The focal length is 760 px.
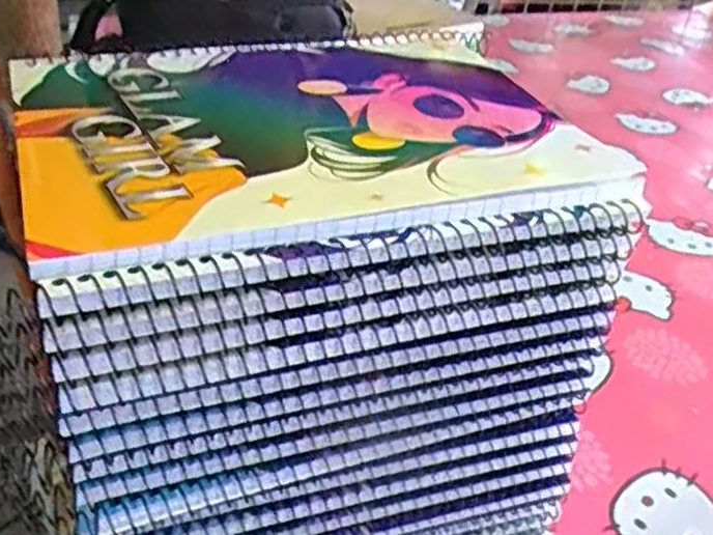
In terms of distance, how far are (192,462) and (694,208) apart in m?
0.740

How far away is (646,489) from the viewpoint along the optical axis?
0.509m

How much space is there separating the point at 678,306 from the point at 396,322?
20.55 inches

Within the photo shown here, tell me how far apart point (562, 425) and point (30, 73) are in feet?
0.820

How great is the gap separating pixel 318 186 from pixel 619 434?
1.303 ft

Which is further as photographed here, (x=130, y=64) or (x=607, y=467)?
(x=607, y=467)

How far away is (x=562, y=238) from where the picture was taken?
0.833 ft

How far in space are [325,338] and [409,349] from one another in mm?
33

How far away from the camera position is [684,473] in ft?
1.725

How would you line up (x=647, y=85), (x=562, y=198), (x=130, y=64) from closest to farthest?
(x=562, y=198), (x=130, y=64), (x=647, y=85)

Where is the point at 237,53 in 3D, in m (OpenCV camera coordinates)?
(-0.051, -0.091, 0.324)

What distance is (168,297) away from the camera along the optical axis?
205 mm

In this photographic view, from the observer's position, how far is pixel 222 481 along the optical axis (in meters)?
0.263

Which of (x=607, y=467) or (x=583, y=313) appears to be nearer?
(x=583, y=313)

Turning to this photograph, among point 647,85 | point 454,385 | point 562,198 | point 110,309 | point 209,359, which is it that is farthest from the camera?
point 647,85

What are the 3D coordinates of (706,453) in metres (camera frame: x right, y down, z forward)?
(0.249, 0.133, 0.542)

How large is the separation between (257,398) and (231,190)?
2.64 inches

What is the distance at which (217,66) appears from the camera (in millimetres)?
317

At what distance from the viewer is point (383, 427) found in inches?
10.93

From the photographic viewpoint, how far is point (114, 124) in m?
0.265

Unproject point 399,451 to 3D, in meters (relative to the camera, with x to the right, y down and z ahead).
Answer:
(0.016, 0.070, 0.288)

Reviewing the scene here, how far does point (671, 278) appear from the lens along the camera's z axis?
72.3 centimetres

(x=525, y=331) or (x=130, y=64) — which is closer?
(x=525, y=331)
